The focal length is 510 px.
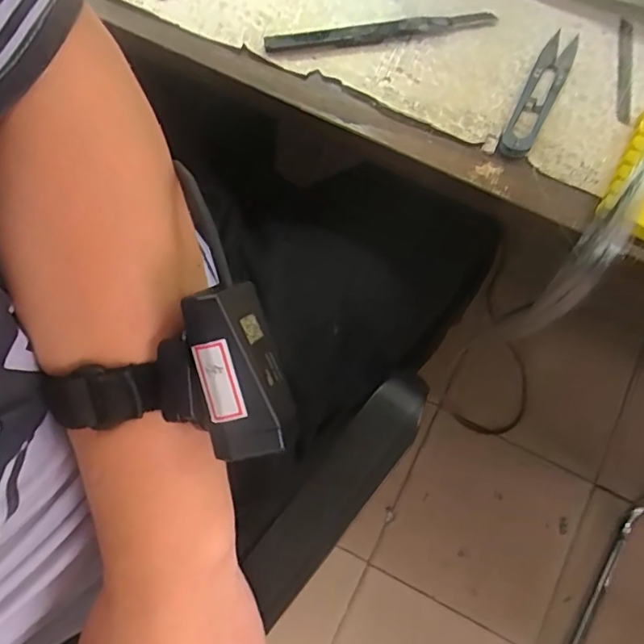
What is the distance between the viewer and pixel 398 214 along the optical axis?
0.404m

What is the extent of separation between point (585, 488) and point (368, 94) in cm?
84.7

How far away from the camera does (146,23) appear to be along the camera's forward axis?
36.3cm

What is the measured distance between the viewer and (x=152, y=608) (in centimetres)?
23.4

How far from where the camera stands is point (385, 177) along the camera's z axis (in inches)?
14.63

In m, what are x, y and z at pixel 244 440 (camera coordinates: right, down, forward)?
(-0.032, 0.048, 0.207)

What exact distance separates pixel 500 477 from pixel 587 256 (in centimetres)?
68.9

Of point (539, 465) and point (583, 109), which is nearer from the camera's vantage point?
point (583, 109)

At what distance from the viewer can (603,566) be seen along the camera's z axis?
0.867 m

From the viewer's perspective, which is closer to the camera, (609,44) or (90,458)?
(90,458)

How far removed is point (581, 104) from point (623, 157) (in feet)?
0.164

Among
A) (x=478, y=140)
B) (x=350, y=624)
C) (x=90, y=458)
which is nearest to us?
(x=90, y=458)

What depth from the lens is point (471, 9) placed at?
1.188ft

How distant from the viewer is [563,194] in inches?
12.92

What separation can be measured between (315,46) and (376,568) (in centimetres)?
82.4

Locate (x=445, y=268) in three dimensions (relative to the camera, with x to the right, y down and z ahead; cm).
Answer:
(10.9, -4.7, 45.0)

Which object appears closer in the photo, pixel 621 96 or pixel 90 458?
pixel 90 458

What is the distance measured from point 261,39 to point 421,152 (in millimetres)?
135

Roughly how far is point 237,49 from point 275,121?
52 mm

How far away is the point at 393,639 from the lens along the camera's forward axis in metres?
0.876

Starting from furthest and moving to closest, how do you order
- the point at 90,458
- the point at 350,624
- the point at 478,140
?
the point at 350,624, the point at 478,140, the point at 90,458

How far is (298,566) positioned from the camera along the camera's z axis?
0.297 m

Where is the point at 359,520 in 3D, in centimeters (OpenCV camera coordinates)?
(6.7, 35.4, 90.9)
